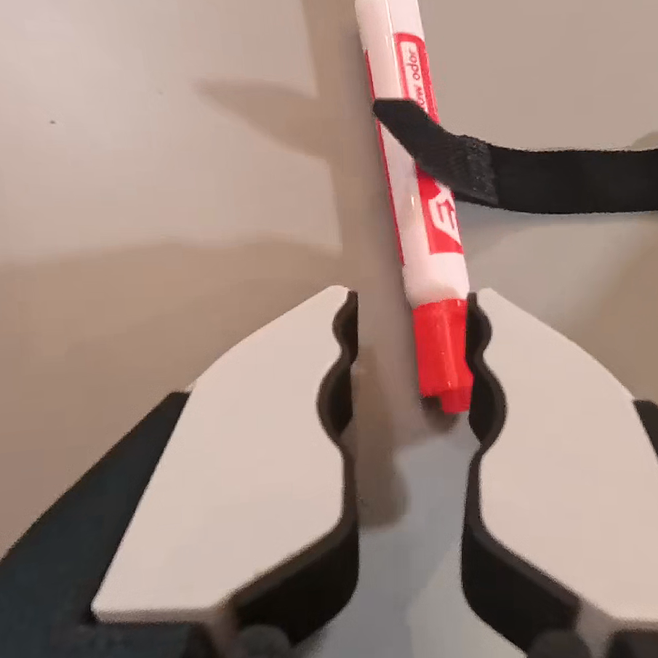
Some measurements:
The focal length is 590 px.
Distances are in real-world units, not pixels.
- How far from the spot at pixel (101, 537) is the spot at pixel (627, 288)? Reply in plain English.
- I'd say 16 cm.
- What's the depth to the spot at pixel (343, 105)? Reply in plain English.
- Close to 17 cm.
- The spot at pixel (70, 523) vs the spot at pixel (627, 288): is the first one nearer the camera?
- Yes
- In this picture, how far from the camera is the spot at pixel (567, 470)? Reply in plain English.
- Depth: 8 cm.
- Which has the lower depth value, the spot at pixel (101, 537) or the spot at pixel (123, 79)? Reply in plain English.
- The spot at pixel (101, 537) sits closer.
